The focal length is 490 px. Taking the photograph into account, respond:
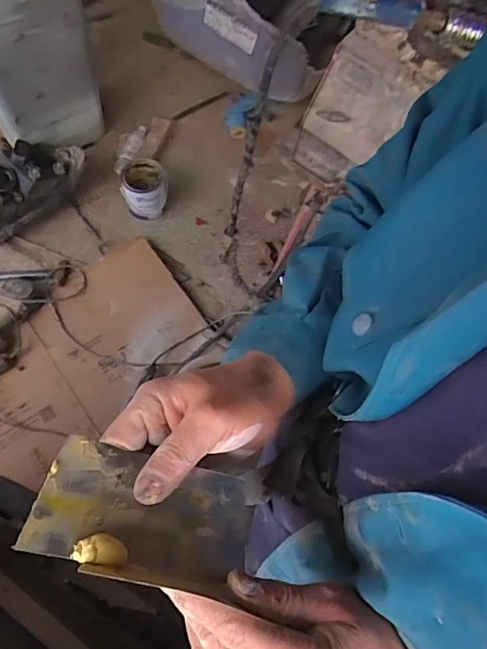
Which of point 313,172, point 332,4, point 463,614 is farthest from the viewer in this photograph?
point 313,172

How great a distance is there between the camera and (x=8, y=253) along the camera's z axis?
172.9cm

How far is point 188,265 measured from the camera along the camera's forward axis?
1781 millimetres

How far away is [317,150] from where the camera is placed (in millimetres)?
1159

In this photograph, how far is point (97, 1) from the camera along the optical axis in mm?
2221

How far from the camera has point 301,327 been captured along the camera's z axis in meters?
0.393

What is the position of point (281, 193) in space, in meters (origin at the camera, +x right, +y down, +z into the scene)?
(0.137, -0.488, 1.949)

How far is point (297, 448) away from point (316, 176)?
958mm

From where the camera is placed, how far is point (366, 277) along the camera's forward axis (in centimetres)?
33.2

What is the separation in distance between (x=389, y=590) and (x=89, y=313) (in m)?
1.495

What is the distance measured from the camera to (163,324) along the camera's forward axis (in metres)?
1.637

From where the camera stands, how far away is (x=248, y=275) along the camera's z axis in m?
1.824

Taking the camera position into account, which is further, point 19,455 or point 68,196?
point 68,196

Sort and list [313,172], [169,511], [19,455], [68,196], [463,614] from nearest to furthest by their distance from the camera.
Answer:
[463,614], [169,511], [313,172], [19,455], [68,196]

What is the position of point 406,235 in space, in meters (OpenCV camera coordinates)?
(0.098, -0.052, 0.313)

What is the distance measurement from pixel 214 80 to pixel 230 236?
1105 millimetres

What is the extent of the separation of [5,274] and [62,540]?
1612 mm

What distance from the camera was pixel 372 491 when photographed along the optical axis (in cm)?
33.0

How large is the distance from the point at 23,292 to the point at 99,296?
24.2cm

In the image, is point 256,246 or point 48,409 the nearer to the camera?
point 48,409

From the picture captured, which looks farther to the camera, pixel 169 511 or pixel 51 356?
pixel 51 356

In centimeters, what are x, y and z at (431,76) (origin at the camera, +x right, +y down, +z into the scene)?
(34.1, -44.6, 97.2)

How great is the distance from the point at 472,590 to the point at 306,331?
210 mm
